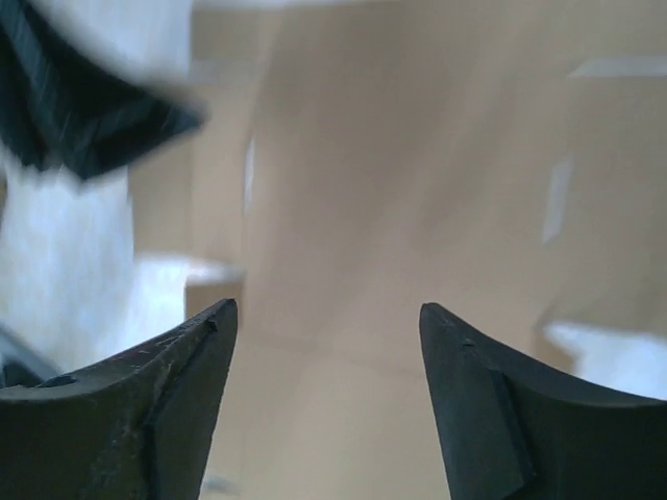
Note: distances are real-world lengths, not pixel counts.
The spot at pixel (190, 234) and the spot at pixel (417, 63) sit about 260 mm from each other.
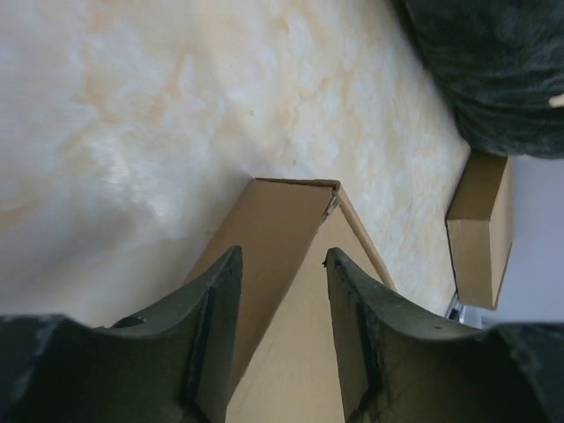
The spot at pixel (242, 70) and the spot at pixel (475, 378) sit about 187 mm from each other.
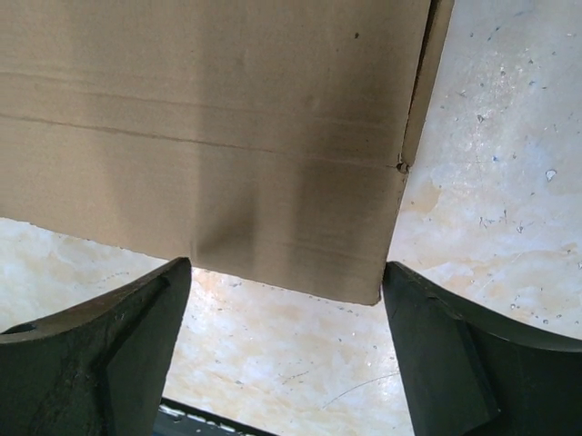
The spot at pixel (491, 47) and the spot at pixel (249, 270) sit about 137 mm from each other.
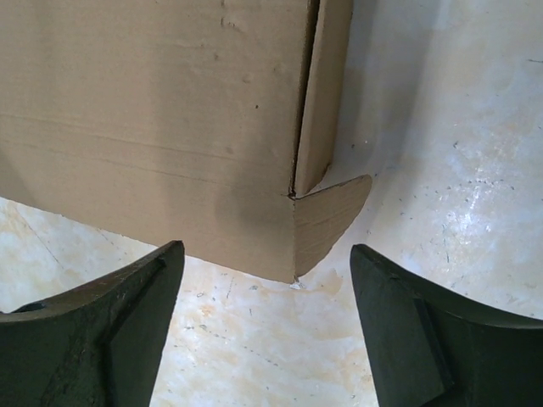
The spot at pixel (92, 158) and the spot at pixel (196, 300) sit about 147 mm from each other.
